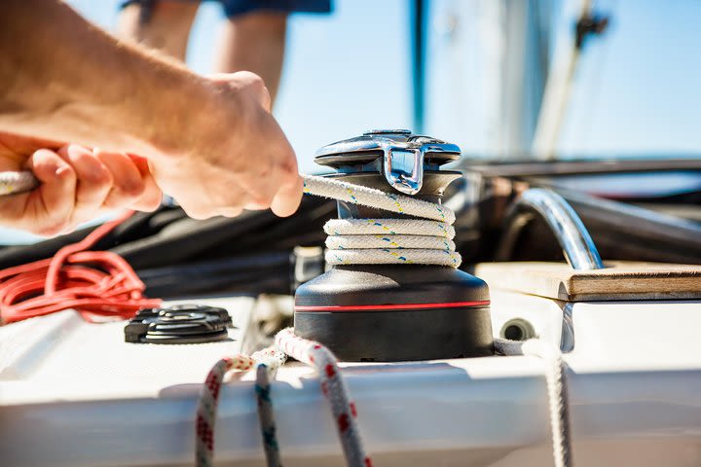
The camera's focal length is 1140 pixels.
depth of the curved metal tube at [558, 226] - 101.3 cm
